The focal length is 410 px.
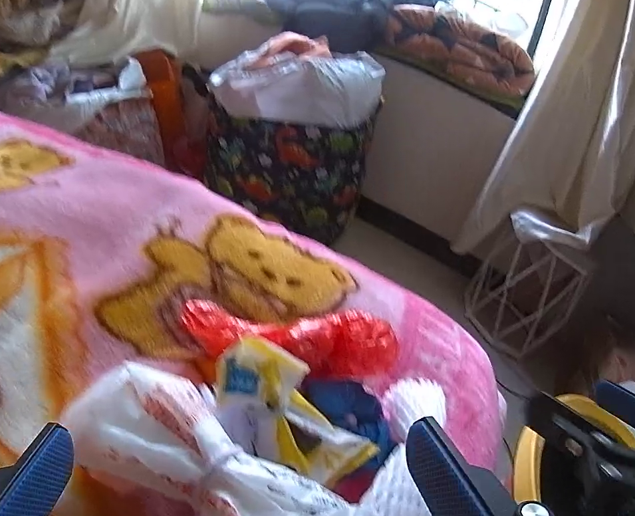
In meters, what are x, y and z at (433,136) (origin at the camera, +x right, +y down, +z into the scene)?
(0.426, -0.436, 1.387)

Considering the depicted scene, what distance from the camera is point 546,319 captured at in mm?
1268

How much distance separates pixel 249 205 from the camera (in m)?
1.26

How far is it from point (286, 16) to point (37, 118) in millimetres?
940

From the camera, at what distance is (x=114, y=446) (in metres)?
0.14

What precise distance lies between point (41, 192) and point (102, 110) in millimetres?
869

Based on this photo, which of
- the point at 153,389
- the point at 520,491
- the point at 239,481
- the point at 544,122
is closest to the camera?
the point at 239,481

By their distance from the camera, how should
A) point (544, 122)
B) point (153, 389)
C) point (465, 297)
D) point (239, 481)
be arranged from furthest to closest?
point (465, 297)
point (544, 122)
point (153, 389)
point (239, 481)

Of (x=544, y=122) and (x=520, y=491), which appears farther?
(x=544, y=122)

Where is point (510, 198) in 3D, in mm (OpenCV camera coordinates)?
(634, -207, 1222)

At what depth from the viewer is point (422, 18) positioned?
1251mm

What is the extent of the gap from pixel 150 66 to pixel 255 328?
4.572 feet

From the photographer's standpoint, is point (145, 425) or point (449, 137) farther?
point (449, 137)

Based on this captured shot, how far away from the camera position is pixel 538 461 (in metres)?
0.27

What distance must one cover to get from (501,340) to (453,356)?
1.07 meters

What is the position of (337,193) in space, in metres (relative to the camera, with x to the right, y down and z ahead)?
(0.064, -0.196, 1.236)

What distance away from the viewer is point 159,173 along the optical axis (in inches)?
17.62

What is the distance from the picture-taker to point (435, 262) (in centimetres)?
156.7

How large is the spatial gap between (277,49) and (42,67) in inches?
31.40

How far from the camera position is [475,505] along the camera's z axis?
7.4 centimetres

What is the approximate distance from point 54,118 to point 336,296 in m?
1.05

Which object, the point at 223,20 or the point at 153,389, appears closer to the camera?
the point at 153,389

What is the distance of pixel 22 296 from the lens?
24.7cm
